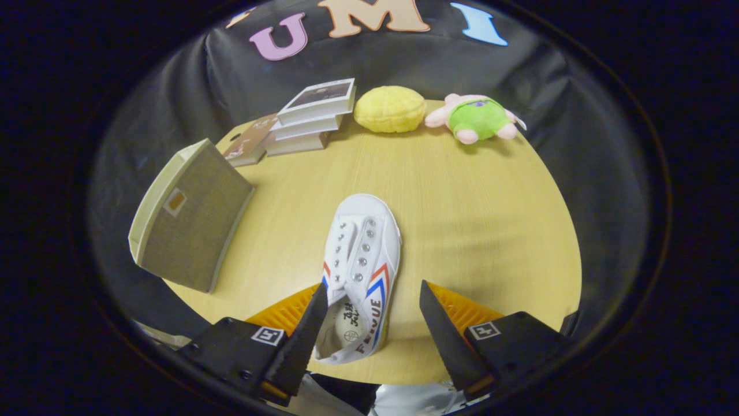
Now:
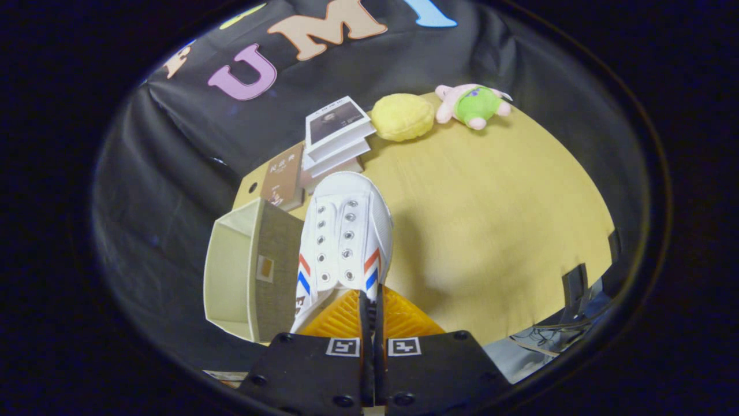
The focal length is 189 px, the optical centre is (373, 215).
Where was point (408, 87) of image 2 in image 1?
[426, 90]
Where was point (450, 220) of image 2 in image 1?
hidden
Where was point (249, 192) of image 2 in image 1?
[230, 140]
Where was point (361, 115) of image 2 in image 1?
[345, 94]
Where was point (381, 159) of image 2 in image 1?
[346, 143]
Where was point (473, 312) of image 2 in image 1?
hidden
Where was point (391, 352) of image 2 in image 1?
on the gripper
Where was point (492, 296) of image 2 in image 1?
hidden
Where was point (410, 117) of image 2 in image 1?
[390, 106]
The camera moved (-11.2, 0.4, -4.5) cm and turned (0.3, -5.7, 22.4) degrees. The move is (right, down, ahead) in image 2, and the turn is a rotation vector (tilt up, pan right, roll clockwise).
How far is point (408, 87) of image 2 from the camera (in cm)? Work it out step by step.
Same point in image 1: (426, 90)
Lens distortion: too large to triangulate
Depth ≈ 59.7 cm
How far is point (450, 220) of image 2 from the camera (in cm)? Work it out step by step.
Same point in image 1: hidden, so can't triangulate
Depth ≈ 32.6 cm
